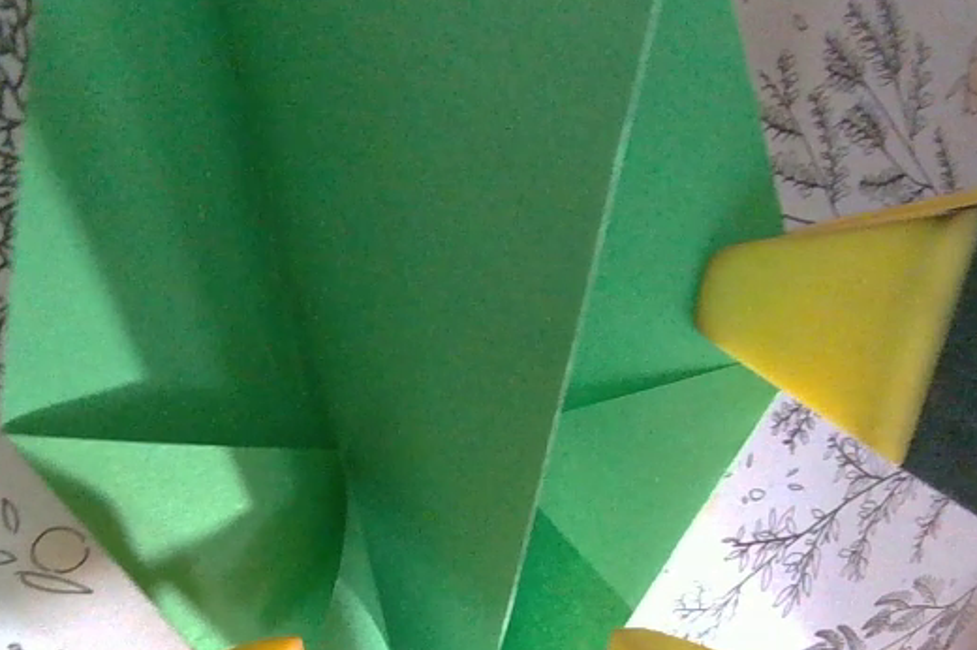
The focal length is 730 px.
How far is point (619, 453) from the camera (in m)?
0.125
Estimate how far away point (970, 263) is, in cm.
9.3
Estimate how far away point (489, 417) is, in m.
0.090
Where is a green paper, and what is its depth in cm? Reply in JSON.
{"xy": [359, 203], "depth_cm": 9.1}
